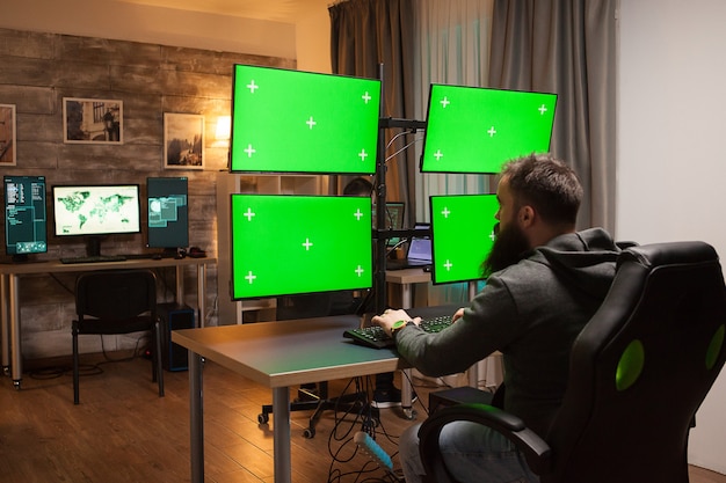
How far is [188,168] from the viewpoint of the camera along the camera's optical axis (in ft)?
19.5

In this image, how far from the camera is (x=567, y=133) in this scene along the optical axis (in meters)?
3.82

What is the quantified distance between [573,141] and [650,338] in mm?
2424

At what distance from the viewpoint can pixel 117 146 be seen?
5648mm

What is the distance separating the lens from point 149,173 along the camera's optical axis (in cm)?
578

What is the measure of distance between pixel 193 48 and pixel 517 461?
4836 mm

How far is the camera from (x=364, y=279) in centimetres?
264

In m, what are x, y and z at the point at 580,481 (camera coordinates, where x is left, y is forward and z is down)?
(-0.45, 1.59, 0.50)

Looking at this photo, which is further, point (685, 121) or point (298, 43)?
point (298, 43)

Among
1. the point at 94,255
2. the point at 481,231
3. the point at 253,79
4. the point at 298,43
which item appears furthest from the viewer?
the point at 298,43

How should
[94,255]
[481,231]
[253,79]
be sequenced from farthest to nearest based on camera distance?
[94,255] → [481,231] → [253,79]

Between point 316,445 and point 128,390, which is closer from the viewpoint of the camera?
point 316,445

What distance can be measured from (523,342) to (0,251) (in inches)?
176

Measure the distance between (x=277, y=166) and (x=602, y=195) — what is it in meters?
1.82

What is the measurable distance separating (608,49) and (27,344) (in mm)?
4252

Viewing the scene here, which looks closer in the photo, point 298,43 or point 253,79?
point 253,79

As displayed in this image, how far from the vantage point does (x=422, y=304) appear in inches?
199

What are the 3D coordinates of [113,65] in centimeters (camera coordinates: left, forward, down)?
(182, 561, -129)

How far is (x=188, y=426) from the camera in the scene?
390cm

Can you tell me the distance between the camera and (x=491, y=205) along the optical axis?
2938 mm

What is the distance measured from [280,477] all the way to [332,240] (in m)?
0.83

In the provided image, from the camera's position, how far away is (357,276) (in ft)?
8.60

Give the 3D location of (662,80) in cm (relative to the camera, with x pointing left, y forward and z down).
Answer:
(-133, 341, -71)
